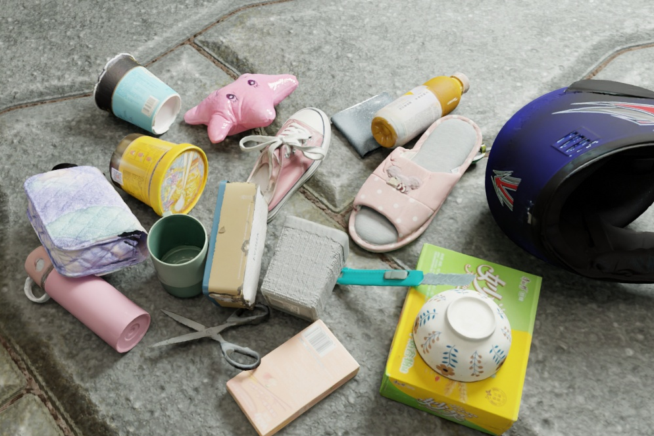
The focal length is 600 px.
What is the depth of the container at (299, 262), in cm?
83.0
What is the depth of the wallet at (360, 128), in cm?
102.0
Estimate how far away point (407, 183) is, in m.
0.886
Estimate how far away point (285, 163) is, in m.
0.906
